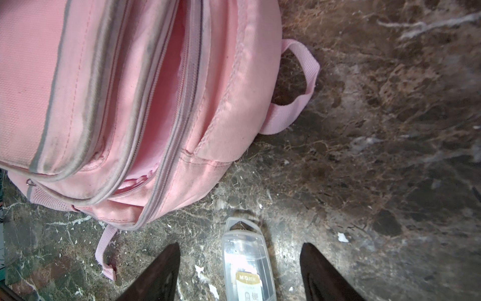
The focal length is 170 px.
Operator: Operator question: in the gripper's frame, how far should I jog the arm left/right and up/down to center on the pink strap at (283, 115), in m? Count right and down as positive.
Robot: 0.036, -0.055
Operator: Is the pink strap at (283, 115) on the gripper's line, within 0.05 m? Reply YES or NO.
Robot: NO
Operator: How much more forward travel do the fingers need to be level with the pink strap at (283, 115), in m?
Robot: 0.068
